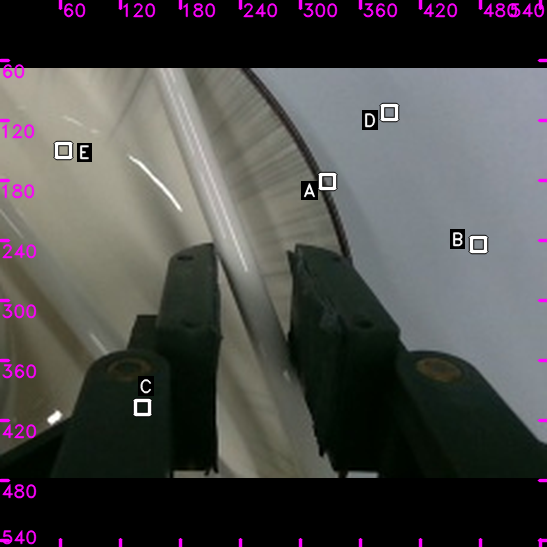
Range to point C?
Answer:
About 59 mm.
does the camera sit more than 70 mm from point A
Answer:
Yes.
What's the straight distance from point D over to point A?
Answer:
About 25 mm.
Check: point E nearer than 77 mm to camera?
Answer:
No.
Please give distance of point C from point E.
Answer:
About 69 mm.
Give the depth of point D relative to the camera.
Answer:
About 141 mm.
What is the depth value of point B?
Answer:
About 150 mm.
